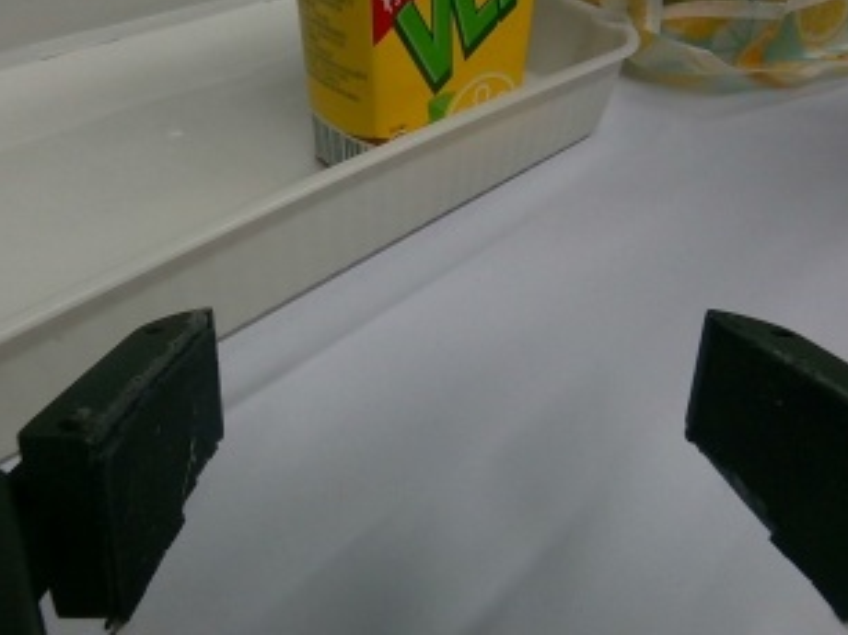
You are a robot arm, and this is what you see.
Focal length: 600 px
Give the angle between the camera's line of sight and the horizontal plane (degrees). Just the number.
49
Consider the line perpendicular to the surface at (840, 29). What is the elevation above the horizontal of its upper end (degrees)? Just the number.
32
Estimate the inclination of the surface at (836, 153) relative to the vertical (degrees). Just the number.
90
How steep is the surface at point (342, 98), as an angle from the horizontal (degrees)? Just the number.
86
